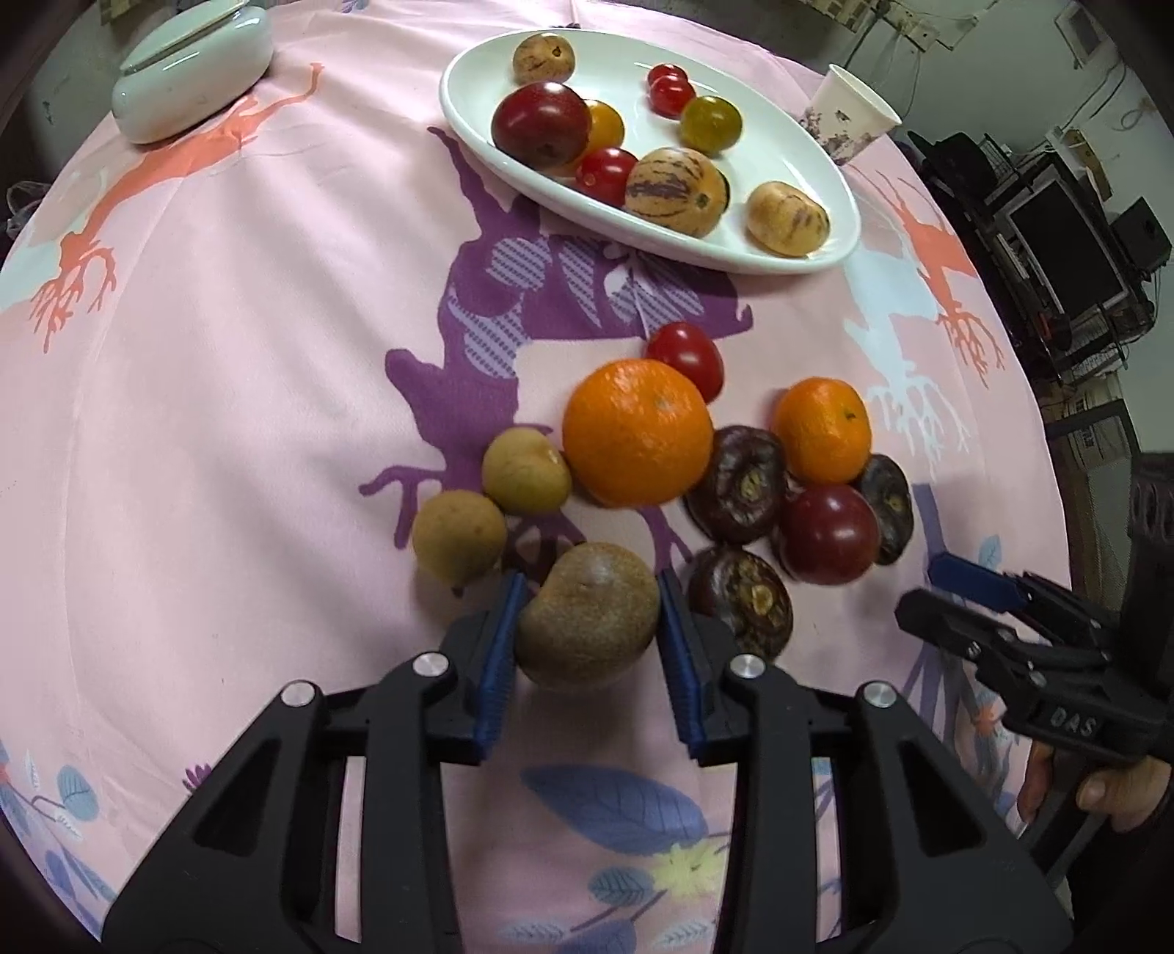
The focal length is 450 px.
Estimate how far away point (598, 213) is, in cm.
14.8
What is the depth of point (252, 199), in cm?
14.5
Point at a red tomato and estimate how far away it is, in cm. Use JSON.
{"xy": [682, 346], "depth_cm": 15.1}
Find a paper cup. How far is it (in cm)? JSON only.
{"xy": [841, 130], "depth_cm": 23.6}
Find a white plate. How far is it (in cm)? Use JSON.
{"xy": [797, 153], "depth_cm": 24.2}
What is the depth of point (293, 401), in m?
0.132
